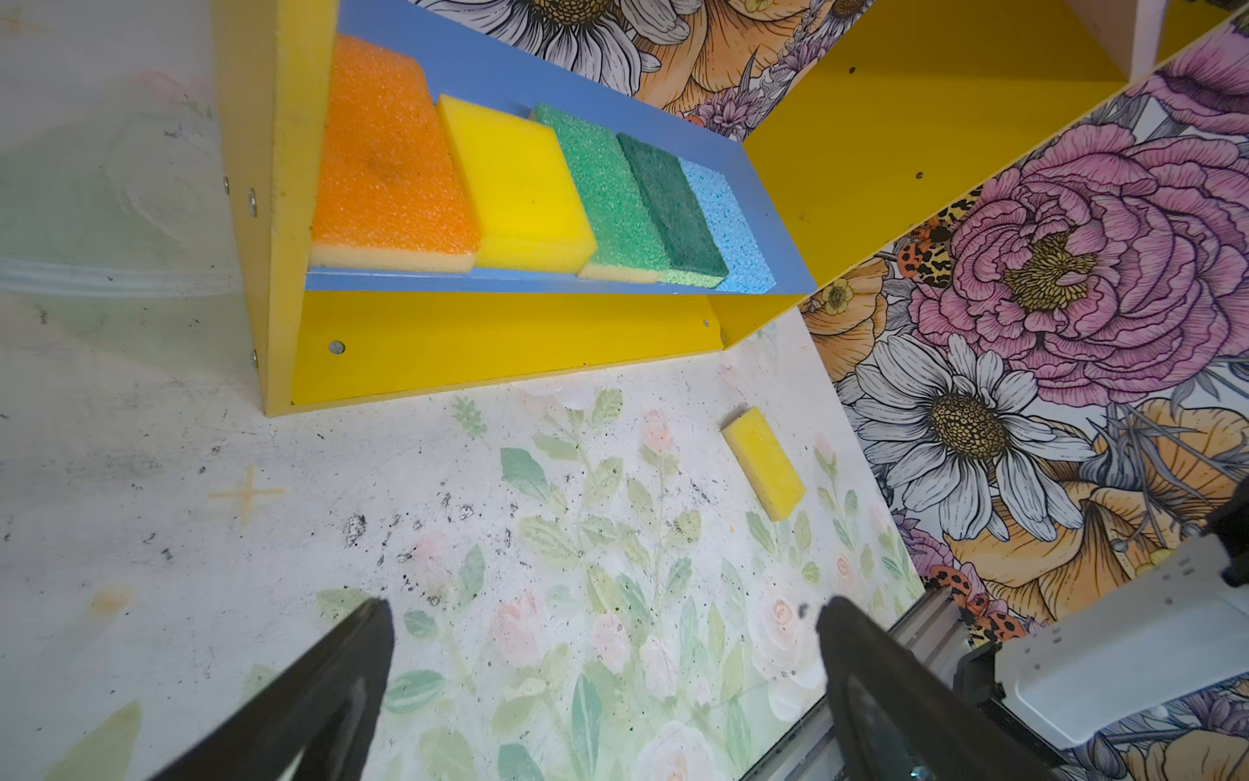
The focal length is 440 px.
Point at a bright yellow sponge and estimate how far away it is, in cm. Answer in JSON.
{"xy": [505, 150], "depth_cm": 23.6}
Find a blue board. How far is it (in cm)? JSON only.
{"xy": [483, 71], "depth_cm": 29.3}
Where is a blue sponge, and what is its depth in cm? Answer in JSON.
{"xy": [752, 278], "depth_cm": 37.3}
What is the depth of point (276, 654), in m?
0.231
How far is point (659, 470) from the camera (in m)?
0.444
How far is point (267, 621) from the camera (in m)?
0.234
